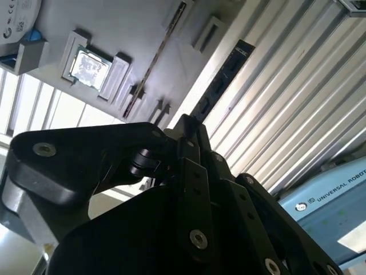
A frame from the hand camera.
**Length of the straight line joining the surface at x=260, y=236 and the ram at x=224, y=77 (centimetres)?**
9.4

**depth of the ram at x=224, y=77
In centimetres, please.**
13.7

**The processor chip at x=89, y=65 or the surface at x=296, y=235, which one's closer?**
surface at x=296, y=235

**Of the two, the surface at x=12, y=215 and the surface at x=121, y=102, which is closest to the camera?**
surface at x=12, y=215

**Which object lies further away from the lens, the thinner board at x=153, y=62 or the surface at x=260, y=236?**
thinner board at x=153, y=62

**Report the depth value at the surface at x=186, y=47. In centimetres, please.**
24.5

